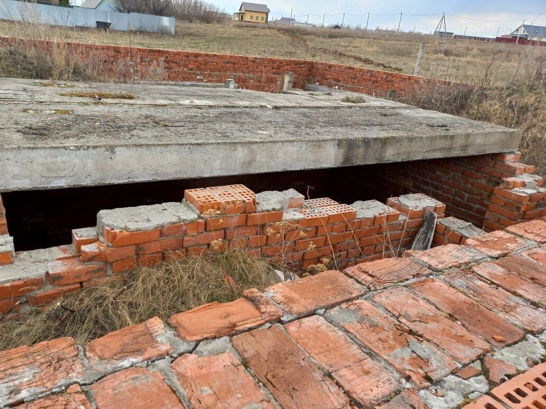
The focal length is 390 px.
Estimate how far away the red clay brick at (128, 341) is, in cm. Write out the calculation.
Endpoints: (86, 358), (165, 331)
True span ≈ 29.6 cm
Span in the image = √((165 - 86)² + (358 - 331)²) = 83 px
Depth = focal length × true span / span in the image = 390 × 29.6 / 83 = 139.1 cm
